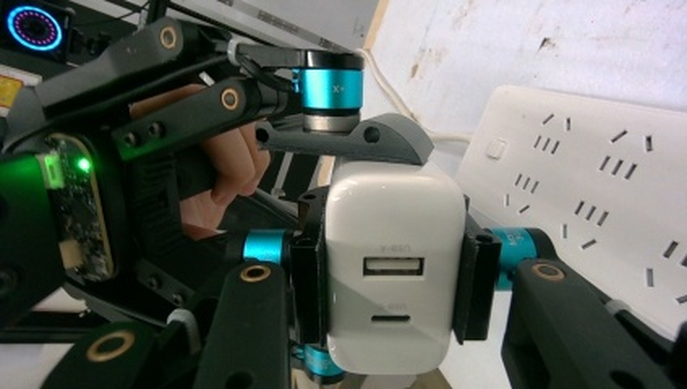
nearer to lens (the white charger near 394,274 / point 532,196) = The white charger near 394,274
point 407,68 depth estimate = 41.6 cm
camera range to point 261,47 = 7.4 cm
